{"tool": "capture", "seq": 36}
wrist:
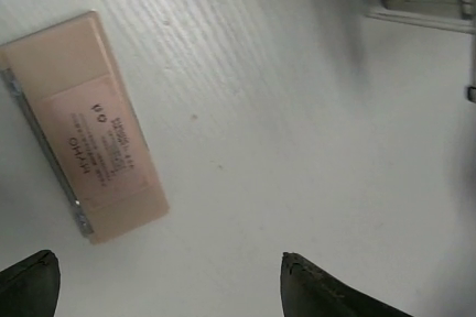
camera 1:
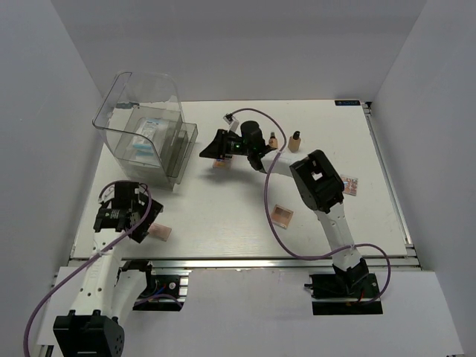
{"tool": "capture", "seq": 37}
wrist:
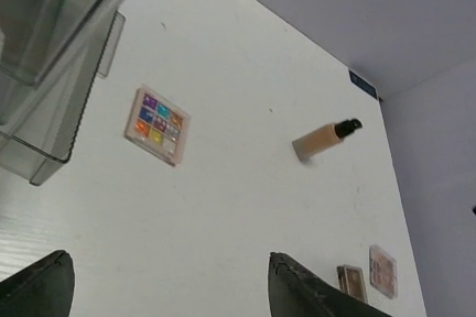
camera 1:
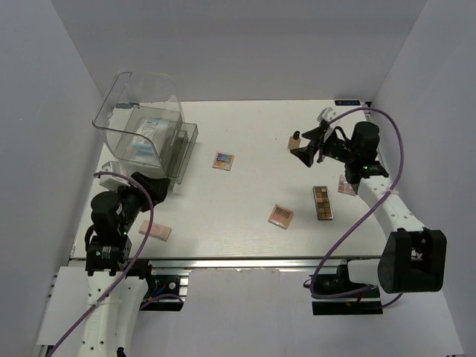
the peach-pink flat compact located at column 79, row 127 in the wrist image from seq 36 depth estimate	19.6 cm.
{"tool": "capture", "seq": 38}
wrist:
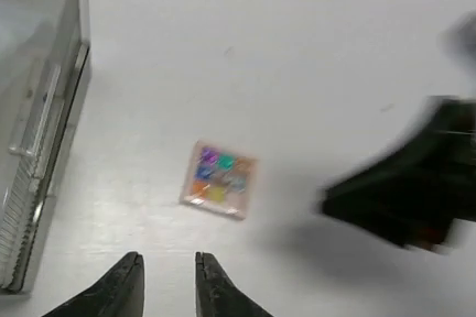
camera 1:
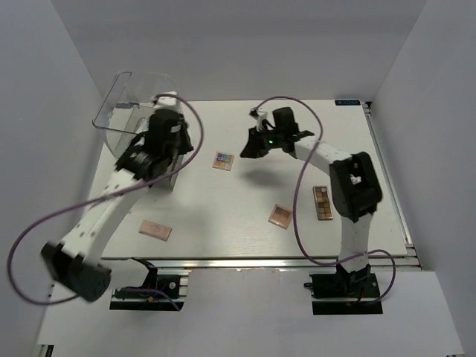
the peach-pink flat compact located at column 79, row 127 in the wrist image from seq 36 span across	4.5 cm.
